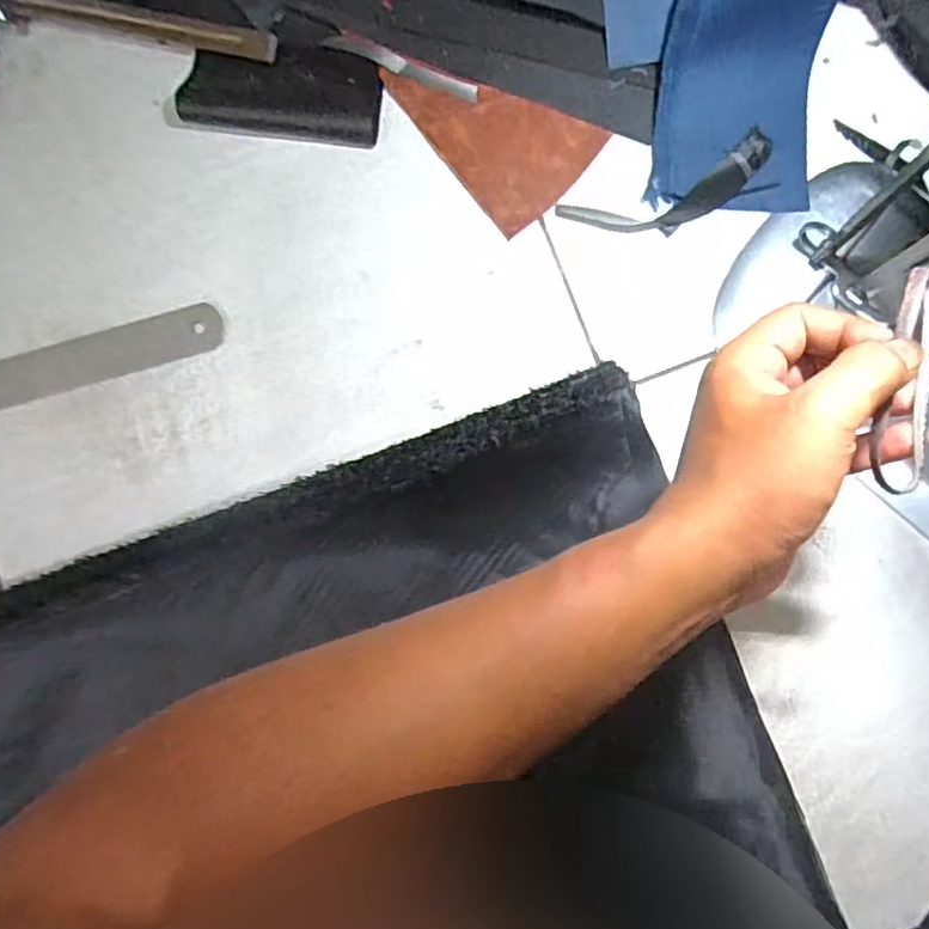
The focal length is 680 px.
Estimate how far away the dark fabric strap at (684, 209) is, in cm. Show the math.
Opposite edges: (563, 219), (770, 140)
Actual span: about 14.8 cm
Span in pixels = sqrt((770 - 563)^2 + (219 - 140)^2) = 222 px
Distance from the camera = focal length * actual span / span in pixels = 680 * 14.8 / 222 = 45.3 cm
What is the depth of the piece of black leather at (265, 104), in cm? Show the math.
Opposite edges: (176, 90), (380, 113)
Actual span: about 13.1 cm
Span in pixels = sqrt((380 - 176)^2 + (113 - 90)^2) = 205 px
Distance from the camera = focal length * actual span / span in pixels = 680 * 13.1 / 205 = 43.5 cm
